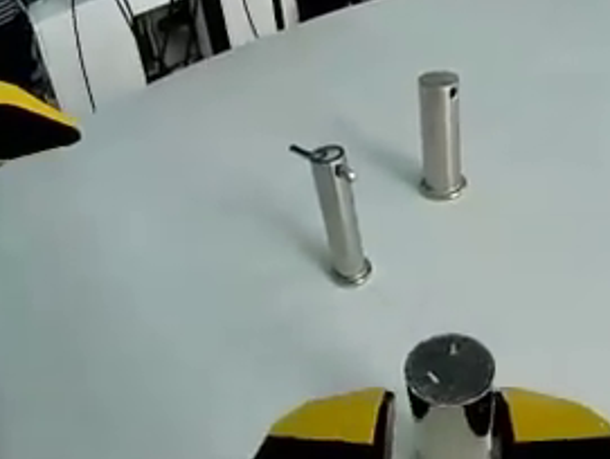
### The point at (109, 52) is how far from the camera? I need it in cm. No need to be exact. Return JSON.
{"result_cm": 173}

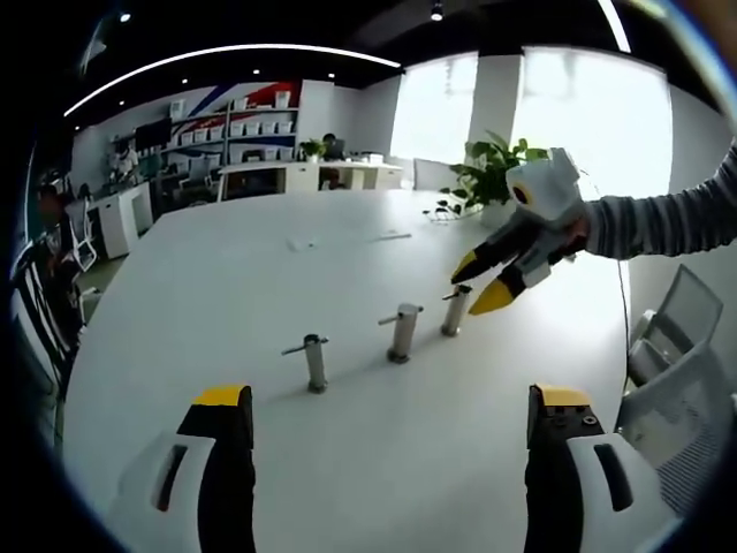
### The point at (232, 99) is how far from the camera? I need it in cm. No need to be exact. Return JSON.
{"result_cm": 311}

